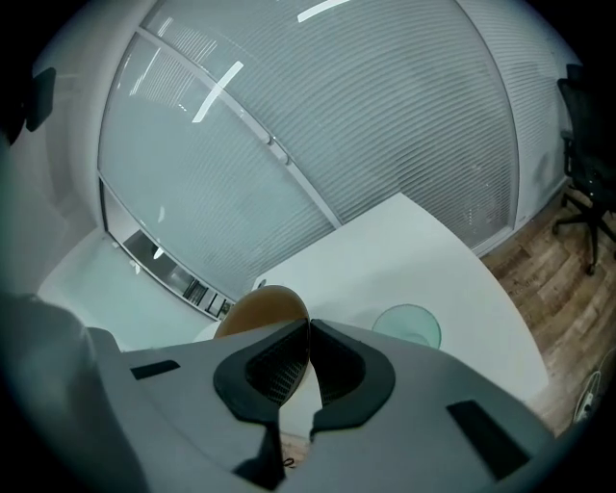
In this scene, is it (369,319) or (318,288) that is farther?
(318,288)

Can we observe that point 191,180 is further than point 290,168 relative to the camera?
Yes

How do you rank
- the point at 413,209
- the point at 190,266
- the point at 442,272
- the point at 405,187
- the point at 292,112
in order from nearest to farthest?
the point at 442,272 < the point at 413,209 < the point at 292,112 < the point at 405,187 < the point at 190,266

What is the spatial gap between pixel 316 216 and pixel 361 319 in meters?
0.473

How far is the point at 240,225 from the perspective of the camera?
0.701m

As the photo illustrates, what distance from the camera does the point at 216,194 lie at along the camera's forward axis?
603 mm

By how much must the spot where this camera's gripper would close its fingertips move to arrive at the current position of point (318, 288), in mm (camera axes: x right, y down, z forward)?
(33, 68, 306)

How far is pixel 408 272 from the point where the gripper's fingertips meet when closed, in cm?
25.9

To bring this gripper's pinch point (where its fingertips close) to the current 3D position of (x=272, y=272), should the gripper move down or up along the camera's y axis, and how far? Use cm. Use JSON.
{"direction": "down", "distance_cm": 7.1}

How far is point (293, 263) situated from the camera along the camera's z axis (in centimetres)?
61.8

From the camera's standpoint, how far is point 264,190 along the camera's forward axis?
585mm

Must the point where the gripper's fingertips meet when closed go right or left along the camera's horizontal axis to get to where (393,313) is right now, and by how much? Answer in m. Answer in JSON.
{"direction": "right", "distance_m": 0.106}

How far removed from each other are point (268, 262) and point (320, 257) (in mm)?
437

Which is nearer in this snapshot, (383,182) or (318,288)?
(318,288)

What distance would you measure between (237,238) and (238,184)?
11.75 inches

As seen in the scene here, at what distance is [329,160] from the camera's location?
49.0 centimetres

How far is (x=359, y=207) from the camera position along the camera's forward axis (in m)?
0.586

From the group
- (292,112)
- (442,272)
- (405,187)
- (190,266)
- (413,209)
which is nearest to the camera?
(442,272)

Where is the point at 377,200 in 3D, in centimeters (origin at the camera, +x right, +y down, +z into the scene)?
(28.5, -19.1, 55.7)

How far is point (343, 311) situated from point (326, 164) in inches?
19.44

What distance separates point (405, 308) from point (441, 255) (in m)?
0.181

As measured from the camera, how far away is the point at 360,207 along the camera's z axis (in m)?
0.585

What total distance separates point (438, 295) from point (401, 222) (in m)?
0.225

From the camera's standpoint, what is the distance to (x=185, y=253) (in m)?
0.849

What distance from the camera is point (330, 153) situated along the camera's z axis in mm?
474

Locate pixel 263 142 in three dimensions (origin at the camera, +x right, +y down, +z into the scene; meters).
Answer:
(-0.175, -0.394, 0.471)

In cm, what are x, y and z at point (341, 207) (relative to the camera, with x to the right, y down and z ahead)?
(13.5, -16.6, 59.6)
